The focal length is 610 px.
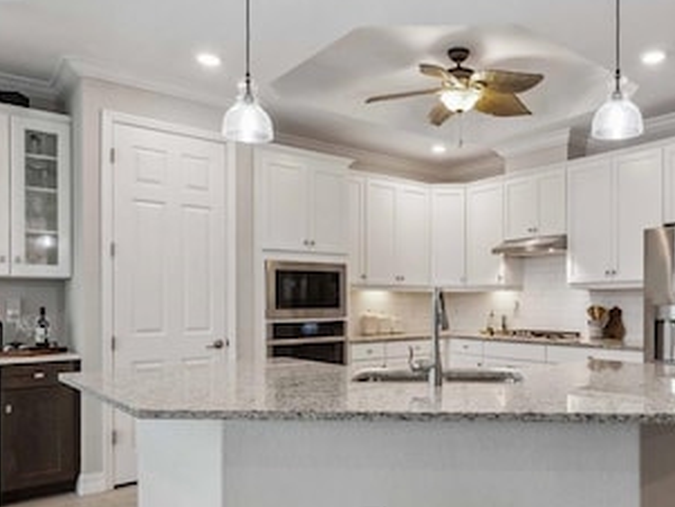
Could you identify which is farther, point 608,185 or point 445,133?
point 445,133

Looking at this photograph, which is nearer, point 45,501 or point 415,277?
point 45,501

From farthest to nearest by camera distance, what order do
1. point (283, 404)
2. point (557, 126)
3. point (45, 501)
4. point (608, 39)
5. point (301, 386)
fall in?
1. point (557, 126)
2. point (45, 501)
3. point (608, 39)
4. point (301, 386)
5. point (283, 404)

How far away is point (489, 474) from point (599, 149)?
12.6 feet

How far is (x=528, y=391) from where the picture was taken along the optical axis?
6.62ft

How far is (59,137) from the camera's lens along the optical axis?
4362 mm

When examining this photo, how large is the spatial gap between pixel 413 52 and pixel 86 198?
219 centimetres

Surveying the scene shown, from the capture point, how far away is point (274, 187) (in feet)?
16.1

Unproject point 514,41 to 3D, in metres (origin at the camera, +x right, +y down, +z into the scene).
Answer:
(1.05, -1.23, 3.56)

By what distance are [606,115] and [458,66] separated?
1.61 metres

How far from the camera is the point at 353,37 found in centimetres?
366

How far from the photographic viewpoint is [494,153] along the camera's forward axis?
593cm

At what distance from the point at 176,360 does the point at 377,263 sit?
1972 millimetres

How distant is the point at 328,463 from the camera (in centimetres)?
209

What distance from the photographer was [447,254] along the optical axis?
5829mm

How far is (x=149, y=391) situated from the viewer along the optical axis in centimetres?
222

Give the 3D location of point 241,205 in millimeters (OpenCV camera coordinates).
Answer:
(-663, -337, 4746)

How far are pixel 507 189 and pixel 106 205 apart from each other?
10.5ft

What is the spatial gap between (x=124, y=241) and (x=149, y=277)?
0.27m

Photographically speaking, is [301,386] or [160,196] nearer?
[301,386]

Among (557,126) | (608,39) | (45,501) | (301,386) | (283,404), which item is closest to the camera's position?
(283,404)

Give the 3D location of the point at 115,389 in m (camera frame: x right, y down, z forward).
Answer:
(-0.76, 0.49, 2.30)

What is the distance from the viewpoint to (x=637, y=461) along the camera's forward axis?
184 centimetres
